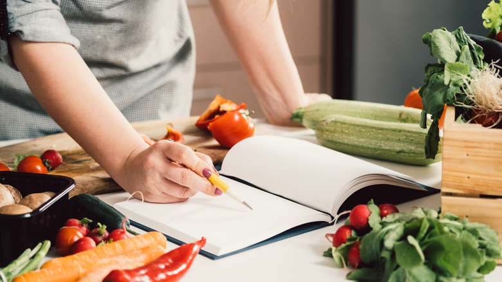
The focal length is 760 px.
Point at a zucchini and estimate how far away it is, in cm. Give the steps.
Location: (355, 111)
Opposite edges: (293, 112), (421, 112)
Size in the image = 421 - 293 = 128 px
Physical size ≈ 19.8 cm
Distance from the camera = focal length × physical size / size in the image = 760 × 19.8 / 128 = 117.6 cm
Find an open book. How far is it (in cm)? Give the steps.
Location: (273, 194)
Opposite edges: (134, 223), (436, 189)
Size in the image = √((436 - 134)² + (223 - 189)²) = 304 px
Physical size ≈ 35.1 cm
Distance from the camera = focal length × physical size / size in the image = 760 × 35.1 / 304 = 87.8 cm
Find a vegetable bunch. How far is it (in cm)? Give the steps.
Location: (446, 78)
Opposite edges: (425, 156), (460, 28)
Size in the image = √((460 - 425)² + (156 - 28)²) = 133 px
Physical size ≈ 14.6 cm
Distance from the camera = focal length × physical size / size in the image = 760 × 14.6 / 133 = 83.4 cm
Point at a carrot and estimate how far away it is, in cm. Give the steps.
Location: (109, 249)
Opposite edges: (40, 267), (164, 236)
Size in the image = √((164 - 40)² + (267 - 236)²) = 128 px
Physical size ≈ 12.3 cm
Distance from the camera = focal length × physical size / size in the image = 760 × 12.3 / 128 = 73.0 cm
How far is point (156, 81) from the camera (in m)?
1.37
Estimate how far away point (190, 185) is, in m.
0.88
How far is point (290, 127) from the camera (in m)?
1.33
